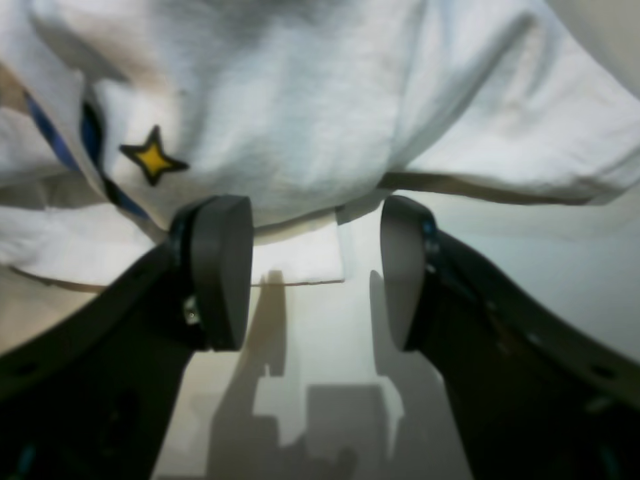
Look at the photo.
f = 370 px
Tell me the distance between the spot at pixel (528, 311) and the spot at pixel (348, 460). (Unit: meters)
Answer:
Best guess: 0.148 m.
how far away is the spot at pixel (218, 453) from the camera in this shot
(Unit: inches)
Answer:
It's 7.2 in away.
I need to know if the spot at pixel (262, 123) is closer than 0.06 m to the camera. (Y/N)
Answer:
N.
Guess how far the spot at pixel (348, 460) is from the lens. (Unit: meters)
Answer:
0.175 m, roughly.
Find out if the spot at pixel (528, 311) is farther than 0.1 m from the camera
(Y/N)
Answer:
N.
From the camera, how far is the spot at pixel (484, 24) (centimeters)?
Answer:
The spot at pixel (484, 24) sits about 16.5 cm away.
